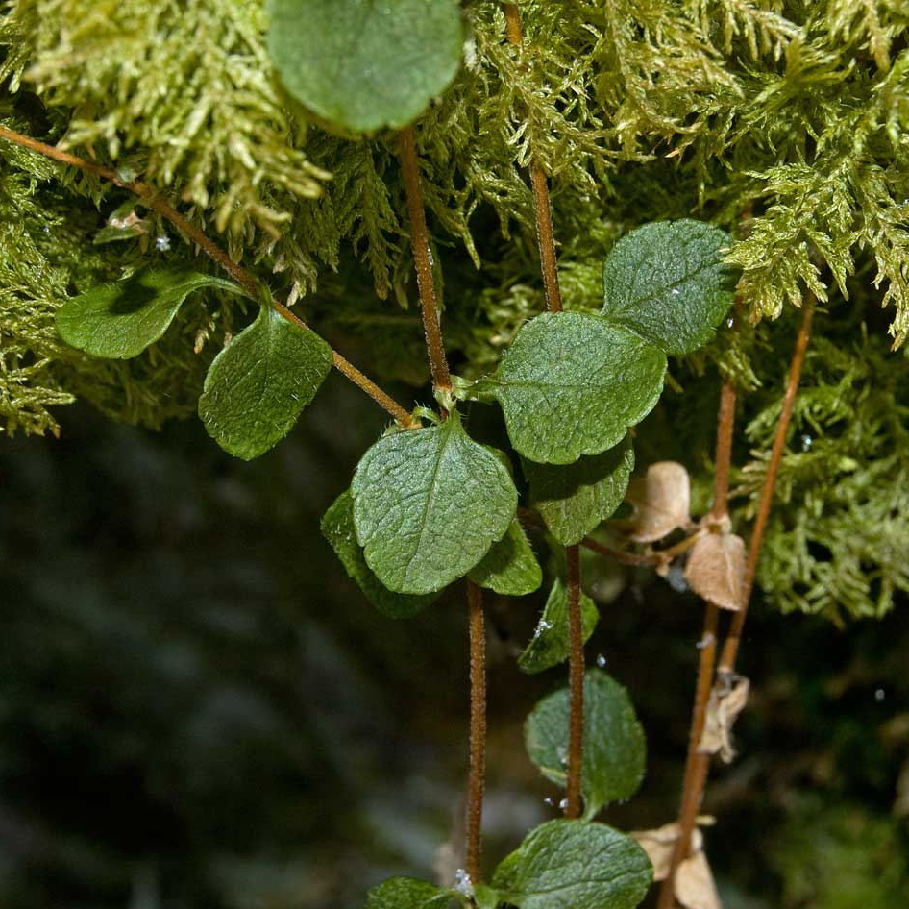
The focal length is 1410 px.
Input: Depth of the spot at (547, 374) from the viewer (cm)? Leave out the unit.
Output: 8.1
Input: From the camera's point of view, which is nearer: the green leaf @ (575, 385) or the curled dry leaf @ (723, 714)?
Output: green leaf
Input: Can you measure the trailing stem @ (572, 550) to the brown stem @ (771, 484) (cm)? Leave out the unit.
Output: 2.0
